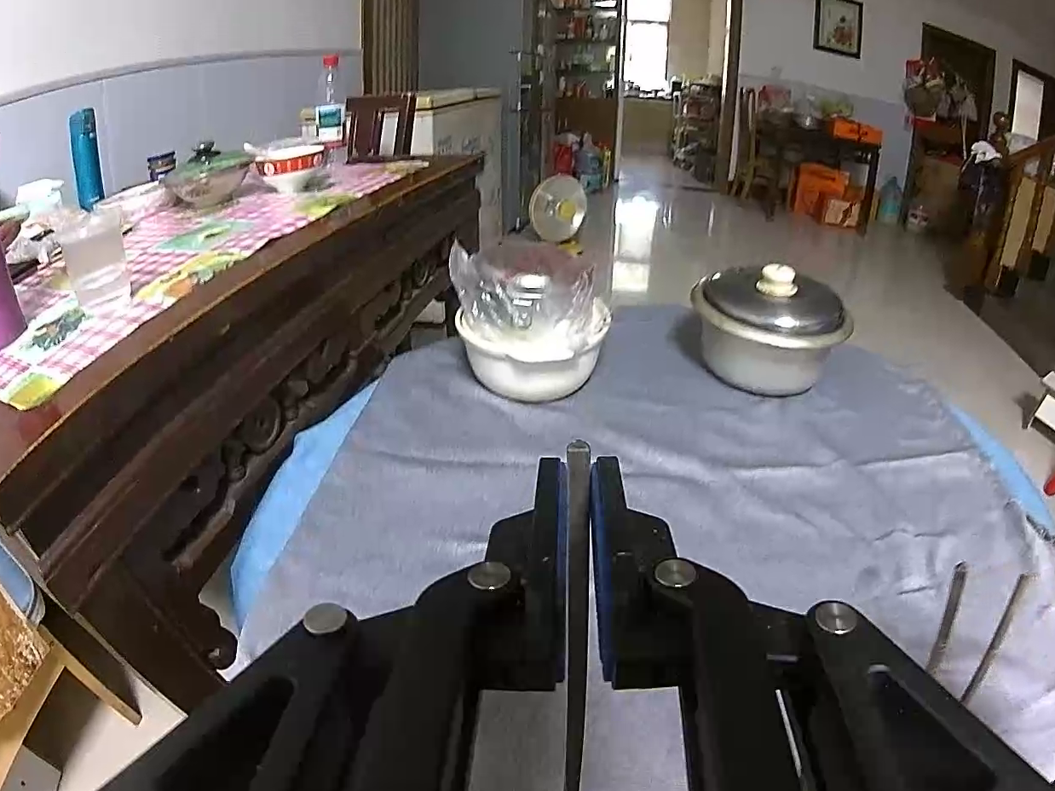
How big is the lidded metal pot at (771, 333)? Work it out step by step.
True size ≈ 16.9 cm
Edges: (766, 264), (781, 397)
Size in pixels = √((781 − 766)² + (397 − 264)²) = 134 px
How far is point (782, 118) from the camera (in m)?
3.741
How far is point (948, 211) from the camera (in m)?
3.757
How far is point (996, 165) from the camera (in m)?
2.161
